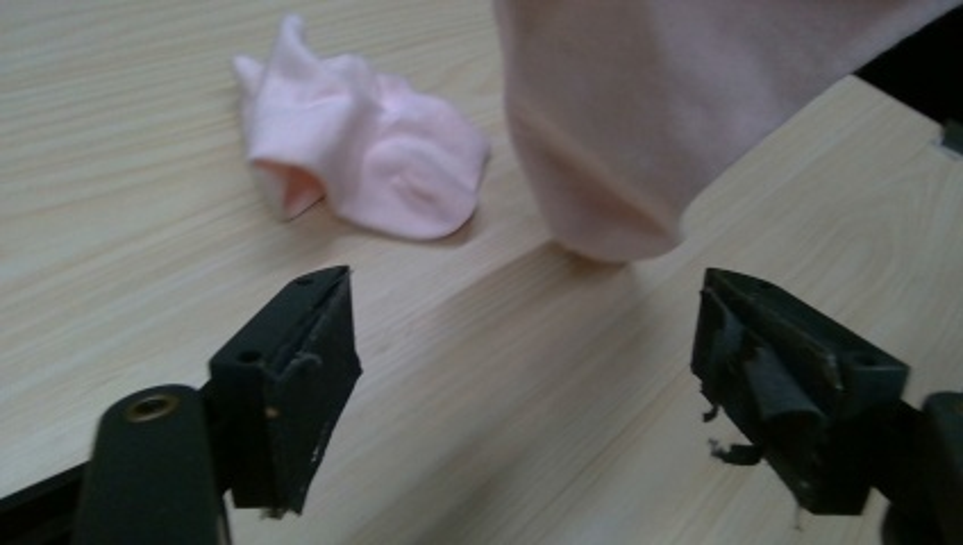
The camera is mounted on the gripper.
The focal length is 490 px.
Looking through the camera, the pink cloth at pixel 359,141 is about 19 cm away.
